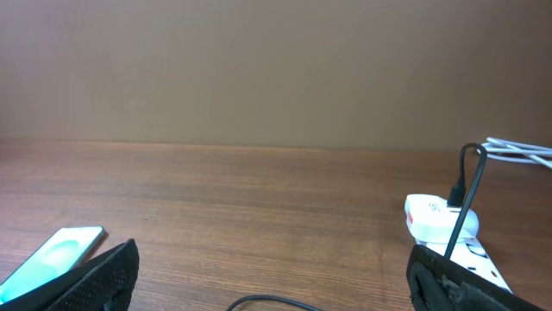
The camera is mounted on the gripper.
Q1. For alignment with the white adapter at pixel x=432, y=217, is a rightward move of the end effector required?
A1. Yes

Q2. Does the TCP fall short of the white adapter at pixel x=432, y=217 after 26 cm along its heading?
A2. No

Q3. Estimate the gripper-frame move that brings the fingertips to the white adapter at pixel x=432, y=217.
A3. 17.8 cm to the right; 12.3 cm down; 18.6 cm forward

